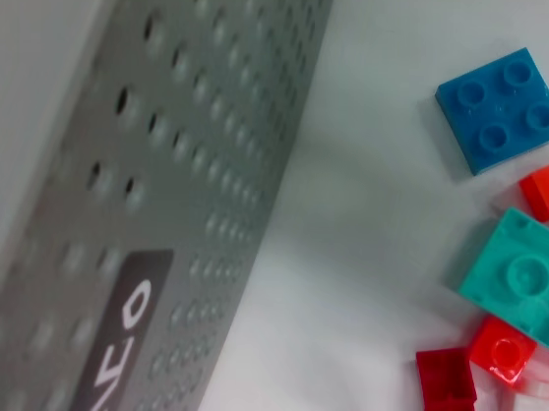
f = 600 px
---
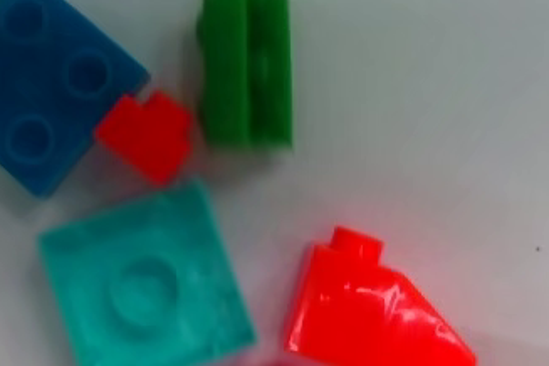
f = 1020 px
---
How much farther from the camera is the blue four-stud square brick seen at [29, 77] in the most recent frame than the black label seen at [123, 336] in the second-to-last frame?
3.5 inches.
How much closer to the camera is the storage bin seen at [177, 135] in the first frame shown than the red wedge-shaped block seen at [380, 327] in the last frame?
3.1 inches.
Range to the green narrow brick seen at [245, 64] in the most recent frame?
About 7.2 inches.
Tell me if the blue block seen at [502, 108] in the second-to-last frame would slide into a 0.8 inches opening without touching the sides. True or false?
False.
